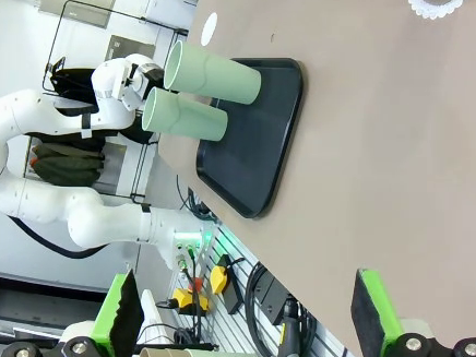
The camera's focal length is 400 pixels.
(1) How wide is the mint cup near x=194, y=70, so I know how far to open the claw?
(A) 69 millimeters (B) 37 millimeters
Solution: A
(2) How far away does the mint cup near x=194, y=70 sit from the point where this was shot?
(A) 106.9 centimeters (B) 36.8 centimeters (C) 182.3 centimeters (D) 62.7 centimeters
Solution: D
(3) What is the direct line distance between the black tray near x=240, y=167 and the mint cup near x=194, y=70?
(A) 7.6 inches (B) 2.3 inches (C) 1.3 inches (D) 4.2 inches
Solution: A
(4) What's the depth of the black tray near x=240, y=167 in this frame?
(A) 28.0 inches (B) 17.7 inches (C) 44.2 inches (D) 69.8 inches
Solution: A
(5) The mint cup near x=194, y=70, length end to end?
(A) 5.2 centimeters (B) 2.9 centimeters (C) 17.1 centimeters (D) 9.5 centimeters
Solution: C
